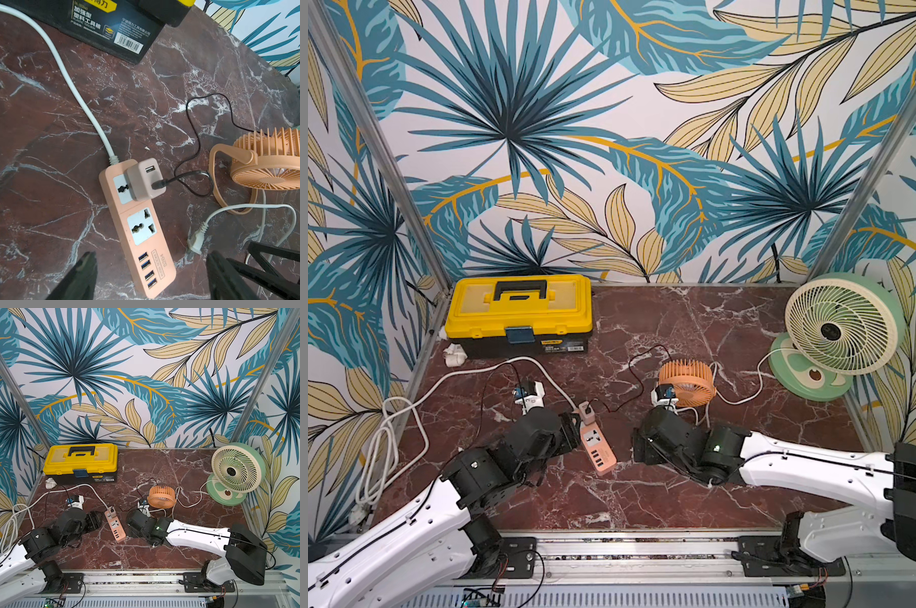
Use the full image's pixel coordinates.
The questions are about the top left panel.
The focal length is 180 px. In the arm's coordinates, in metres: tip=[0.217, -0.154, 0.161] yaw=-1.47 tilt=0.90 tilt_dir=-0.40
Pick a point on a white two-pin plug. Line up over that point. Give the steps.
White two-pin plug: at (195, 243)
Spot straight below the gripper: (86, 233)
Gap right in the image ~ 0.154 m
Gap up in the image ~ -0.018 m
Image right, in the arm's axes = (cos(yaw), sin(yaw)) = (cos(-1.47), sin(-1.47)) = (0.101, -0.995)
Image up, in the arm's axes = (-sin(yaw), cos(yaw)) = (0.995, 0.101)
Move = gap right * image right + gap up * image up = 0.154 * (0.101, -0.995) + (-0.018) * (0.995, 0.101) = (-0.002, -0.155) m
Goal = tip + move = (0.217, -0.154) + (-0.002, -0.155) = (0.215, -0.309) m
Length of the move = sqrt((-0.002)**2 + (-0.155)**2) = 0.155 m
Lined up before the move (within 0.02 m)? 0.155 >= 0.02, so no
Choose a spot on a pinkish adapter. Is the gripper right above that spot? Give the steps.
Pinkish adapter: at (144, 179)
Spot straight below the gripper: (86, 233)
Gap right in the image ~ 0.039 m
Gap up in the image ~ 0.054 m
Image right, in the arm's axes = (cos(yaw), sin(yaw)) = (cos(-1.47), sin(-1.47)) = (0.101, -0.995)
Image up, in the arm's axes = (-sin(yaw), cos(yaw)) = (0.995, 0.101)
Move = gap right * image right + gap up * image up = 0.039 * (0.101, -0.995) + 0.054 * (0.995, 0.101) = (0.058, -0.033) m
Goal = tip + move = (0.217, -0.154) + (0.058, -0.033) = (0.275, -0.187) m
Length of the move = sqrt(0.058**2 + (-0.033)**2) = 0.067 m
Lined up (within 0.02 m)? 0.067 >= 0.02, so no
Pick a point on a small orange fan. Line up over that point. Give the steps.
Small orange fan: at (276, 164)
Spot straight below the gripper: (86, 233)
Gap right in the image ~ 0.234 m
Gap up in the image ~ 0.086 m
Image right, in the arm's axes = (cos(yaw), sin(yaw)) = (cos(-1.47), sin(-1.47)) = (0.101, -0.995)
Image up, in the arm's axes = (-sin(yaw), cos(yaw)) = (0.995, 0.101)
Move = gap right * image right + gap up * image up = 0.234 * (0.101, -0.995) + 0.086 * (0.995, 0.101) = (0.109, -0.224) m
Goal = tip + move = (0.217, -0.154) + (0.109, -0.224) = (0.326, -0.378) m
Length of the move = sqrt(0.109**2 + (-0.224)**2) = 0.249 m
Lined up before the move (within 0.02 m)? 0.249 >= 0.02, so no
